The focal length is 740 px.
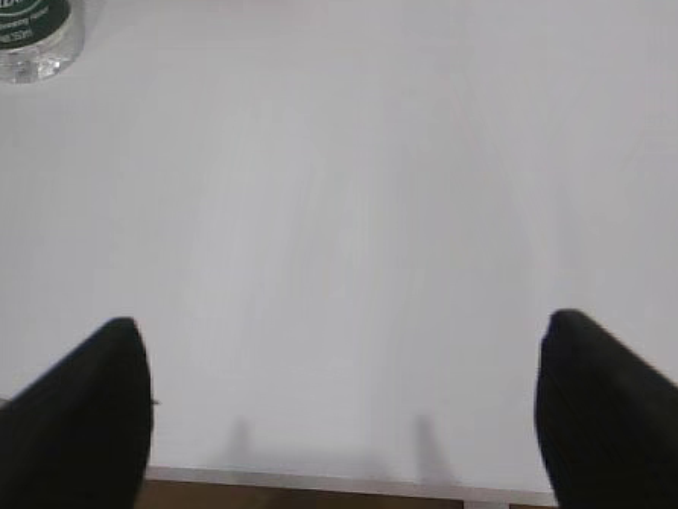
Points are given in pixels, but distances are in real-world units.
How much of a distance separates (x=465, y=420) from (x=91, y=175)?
209 millimetres

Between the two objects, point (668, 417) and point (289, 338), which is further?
point (289, 338)

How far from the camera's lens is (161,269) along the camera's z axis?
0.333 m

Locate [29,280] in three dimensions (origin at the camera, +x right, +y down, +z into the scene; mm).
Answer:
(-135, 11, 331)

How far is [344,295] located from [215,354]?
0.060 meters

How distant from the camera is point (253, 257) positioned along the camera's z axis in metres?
0.336

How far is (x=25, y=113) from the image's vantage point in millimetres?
386

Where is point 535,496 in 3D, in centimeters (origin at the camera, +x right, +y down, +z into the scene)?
(7.2, 8.9, 27.9)

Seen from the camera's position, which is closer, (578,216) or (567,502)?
(567,502)

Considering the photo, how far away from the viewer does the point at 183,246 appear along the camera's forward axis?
0.339m

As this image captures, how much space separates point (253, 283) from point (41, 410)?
23.7 cm

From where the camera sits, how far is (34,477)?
3.26 inches

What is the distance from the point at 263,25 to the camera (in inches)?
16.53

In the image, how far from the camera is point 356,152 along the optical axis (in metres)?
0.368

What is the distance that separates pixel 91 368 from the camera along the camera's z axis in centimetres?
10.1

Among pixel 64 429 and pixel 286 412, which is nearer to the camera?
pixel 64 429

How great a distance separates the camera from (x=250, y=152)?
1.211 feet

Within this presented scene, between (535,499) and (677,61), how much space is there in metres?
0.255

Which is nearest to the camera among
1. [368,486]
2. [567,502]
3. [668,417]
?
[668,417]

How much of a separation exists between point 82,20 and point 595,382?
1.315ft

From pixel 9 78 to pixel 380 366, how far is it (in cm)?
24.9

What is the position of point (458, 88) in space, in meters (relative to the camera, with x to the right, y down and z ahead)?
(0.063, -0.088, 0.391)

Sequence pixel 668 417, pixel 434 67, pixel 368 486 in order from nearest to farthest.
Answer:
1. pixel 668 417
2. pixel 368 486
3. pixel 434 67
